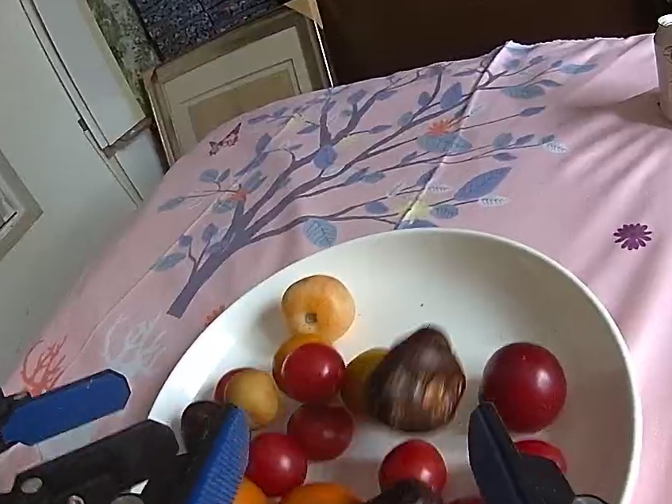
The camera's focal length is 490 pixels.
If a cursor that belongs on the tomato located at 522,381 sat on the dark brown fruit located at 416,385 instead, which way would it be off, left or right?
left
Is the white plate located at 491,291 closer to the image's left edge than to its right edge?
no
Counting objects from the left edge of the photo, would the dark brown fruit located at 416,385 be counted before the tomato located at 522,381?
yes
